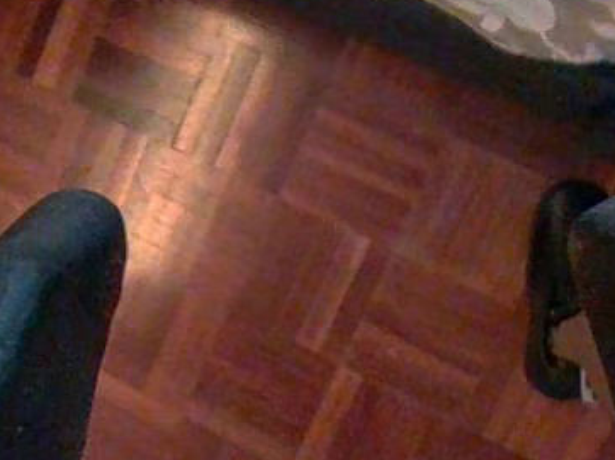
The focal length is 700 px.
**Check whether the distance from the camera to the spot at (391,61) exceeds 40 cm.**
Yes

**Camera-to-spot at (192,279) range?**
Approximately 71.6 cm.

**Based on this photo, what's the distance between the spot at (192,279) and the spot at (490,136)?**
roughly 32.9 cm

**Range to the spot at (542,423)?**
I'd estimate 67.4 cm.

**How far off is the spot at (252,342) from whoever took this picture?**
Its depth is about 71.3 cm.

